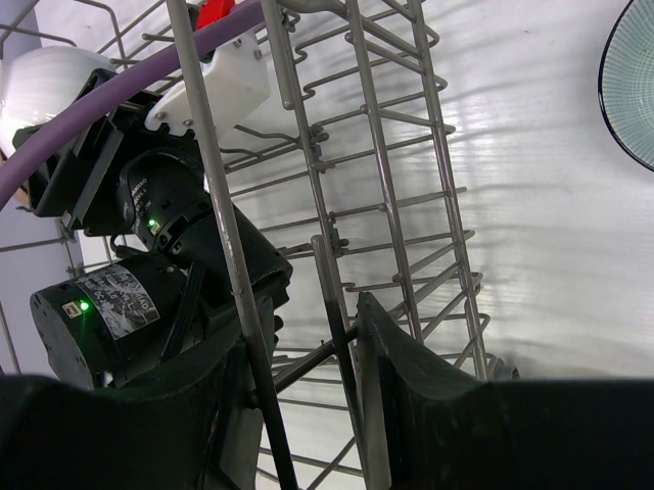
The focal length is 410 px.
- Let me know the depth of the point at (59,337).
- About 0.166 metres
- Find the depth of the point at (27,155).
- About 0.158 metres
- Looking at this photo, what's the depth of the point at (202,33)?
- About 0.171 metres
- Of the point at (90,143) and the point at (460,230), which sits deeper in the scene?
- The point at (460,230)
- depth from camera for the point at (335,381)
- About 0.070 metres
- I'd like the distance from the camera to the point at (589,146).
- About 0.246 metres
- How far does the point at (27,155) sit from the point at (460,230)?
- About 0.247 metres
